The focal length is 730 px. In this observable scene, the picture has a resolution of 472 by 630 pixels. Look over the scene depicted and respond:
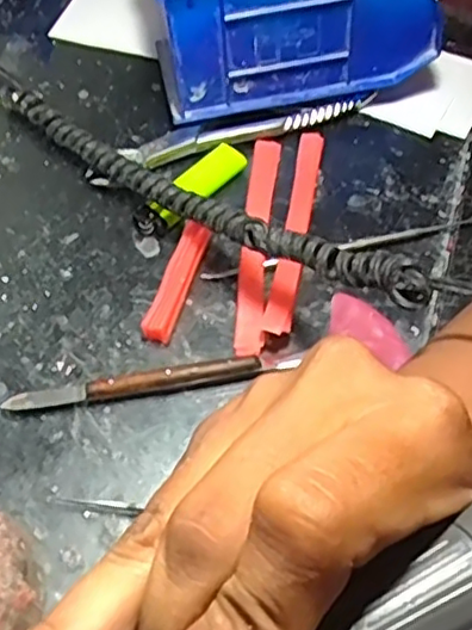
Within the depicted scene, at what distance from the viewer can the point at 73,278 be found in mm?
410

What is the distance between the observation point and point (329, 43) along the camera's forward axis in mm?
436

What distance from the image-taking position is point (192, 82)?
43.8cm

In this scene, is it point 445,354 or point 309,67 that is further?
point 309,67

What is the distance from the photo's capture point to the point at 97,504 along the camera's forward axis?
1.123 feet

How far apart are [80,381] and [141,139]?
172 mm

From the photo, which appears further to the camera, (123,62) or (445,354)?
(123,62)

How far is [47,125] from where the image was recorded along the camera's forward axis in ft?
1.487

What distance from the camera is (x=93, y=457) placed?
14.11 inches

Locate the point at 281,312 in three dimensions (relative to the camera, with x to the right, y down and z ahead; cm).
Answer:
(2.4, -0.2, 38.1)

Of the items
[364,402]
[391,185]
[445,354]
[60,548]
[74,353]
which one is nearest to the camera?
[364,402]

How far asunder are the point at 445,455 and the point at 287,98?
0.340 metres

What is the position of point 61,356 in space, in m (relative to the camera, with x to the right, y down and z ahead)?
(-0.093, 0.022, 0.385)

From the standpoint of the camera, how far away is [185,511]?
0.497 feet

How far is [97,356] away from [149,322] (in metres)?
0.034

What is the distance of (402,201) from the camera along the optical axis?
17.34 inches

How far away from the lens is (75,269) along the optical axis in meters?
0.414

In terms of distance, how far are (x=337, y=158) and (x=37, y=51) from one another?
0.230m

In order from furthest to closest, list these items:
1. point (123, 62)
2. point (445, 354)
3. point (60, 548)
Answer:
1. point (123, 62)
2. point (60, 548)
3. point (445, 354)

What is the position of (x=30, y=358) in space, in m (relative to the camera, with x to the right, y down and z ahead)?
(-0.110, 0.023, 0.386)

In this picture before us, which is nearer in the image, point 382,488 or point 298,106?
point 382,488

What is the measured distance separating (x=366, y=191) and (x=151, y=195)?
132mm

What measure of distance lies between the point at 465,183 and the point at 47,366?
10.74 inches
